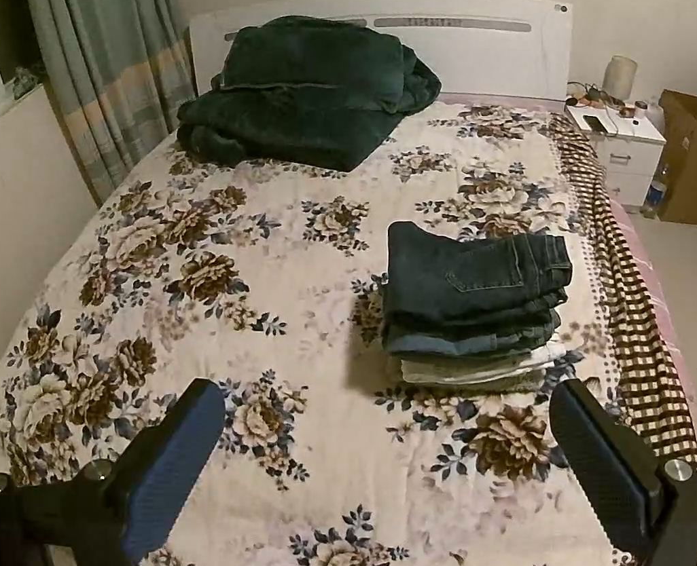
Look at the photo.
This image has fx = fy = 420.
whats closer to the camera the spot at 604,193 or the spot at 274,146
[a] the spot at 604,193
[b] the spot at 274,146
-> a
Find which of the spot at 359,146 and the spot at 459,235 lies farther from the camera.
[a] the spot at 359,146
[b] the spot at 459,235
-> a
Say the depth of the spot at 440,436.
[a] 67.9 cm
[b] 34.4 cm
-> a
Which of the spot at 397,87 and the spot at 508,486 is the camera farther from?
[a] the spot at 397,87
[b] the spot at 508,486
-> a
